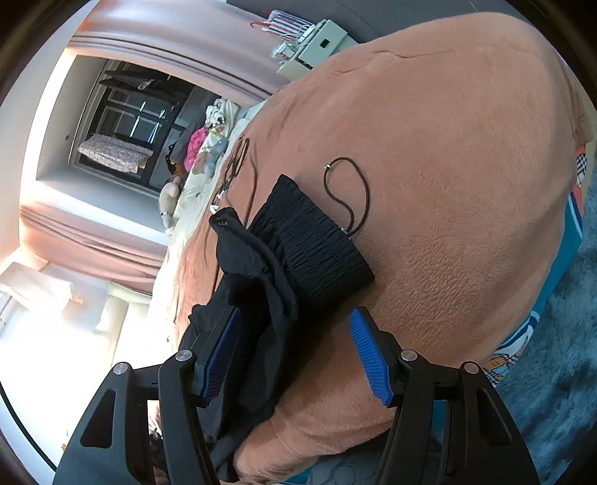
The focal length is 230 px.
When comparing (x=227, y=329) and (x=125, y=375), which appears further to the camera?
(x=227, y=329)

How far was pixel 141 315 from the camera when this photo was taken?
60.96 inches

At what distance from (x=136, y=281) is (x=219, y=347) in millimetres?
2078

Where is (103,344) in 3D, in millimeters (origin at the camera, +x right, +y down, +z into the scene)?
(-1313, 641, 1107)

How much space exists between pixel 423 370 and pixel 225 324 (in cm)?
7.8

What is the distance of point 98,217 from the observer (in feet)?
4.54

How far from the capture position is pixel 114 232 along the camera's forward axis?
1449 mm

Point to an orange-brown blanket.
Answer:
[466,186]

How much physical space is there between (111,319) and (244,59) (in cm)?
210.0

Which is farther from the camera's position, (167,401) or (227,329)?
(227,329)

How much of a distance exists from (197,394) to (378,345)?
6.4cm

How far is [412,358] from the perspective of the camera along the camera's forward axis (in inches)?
2.68

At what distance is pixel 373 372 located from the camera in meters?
0.07

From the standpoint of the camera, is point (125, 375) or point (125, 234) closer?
point (125, 375)

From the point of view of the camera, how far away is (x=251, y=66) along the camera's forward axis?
4.033 ft

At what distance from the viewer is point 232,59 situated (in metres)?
1.16

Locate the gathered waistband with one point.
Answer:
[313,239]

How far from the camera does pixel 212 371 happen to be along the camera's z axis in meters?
0.07

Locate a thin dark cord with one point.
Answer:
(353, 193)

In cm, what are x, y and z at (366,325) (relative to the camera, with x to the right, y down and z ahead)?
(3.0, 3.2, 9.3)
